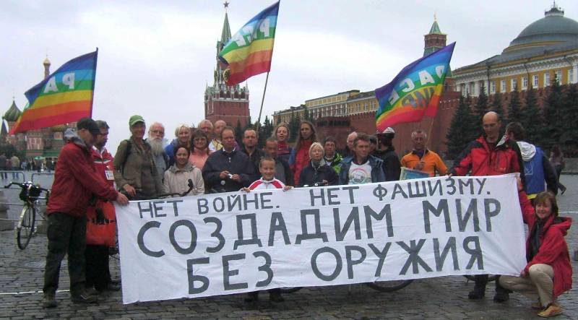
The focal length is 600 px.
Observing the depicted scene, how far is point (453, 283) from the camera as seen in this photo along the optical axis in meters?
6.88

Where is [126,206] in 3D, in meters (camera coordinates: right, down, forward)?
(-1.56, 0.45, 5.81)

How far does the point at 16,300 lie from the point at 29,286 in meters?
0.68

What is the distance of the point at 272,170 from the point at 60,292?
8.64 feet

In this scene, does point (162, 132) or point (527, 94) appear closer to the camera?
point (162, 132)

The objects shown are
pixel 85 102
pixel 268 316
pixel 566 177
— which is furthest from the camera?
pixel 566 177

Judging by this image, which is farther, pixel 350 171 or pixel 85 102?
pixel 85 102

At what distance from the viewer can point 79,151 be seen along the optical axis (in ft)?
18.8

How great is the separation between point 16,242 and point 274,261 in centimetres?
549

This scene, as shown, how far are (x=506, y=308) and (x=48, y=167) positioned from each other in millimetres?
31957

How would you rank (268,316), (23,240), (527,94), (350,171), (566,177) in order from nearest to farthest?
(268,316)
(350,171)
(23,240)
(566,177)
(527,94)

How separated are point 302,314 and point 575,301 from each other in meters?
2.75

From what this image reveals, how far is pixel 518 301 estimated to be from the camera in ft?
19.8

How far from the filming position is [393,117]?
811 cm

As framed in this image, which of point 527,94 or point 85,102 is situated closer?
point 85,102

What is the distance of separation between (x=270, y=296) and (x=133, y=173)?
2.08 metres

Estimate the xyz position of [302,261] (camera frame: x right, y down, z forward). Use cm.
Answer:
(13, 97, 583)

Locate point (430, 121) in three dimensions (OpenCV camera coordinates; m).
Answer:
(1.85, -0.50, 7.88)

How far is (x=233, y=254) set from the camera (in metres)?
5.78

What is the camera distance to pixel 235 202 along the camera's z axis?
5.92 meters

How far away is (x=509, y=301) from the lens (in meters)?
6.04

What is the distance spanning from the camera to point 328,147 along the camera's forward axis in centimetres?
776

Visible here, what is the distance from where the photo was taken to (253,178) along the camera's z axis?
6703mm
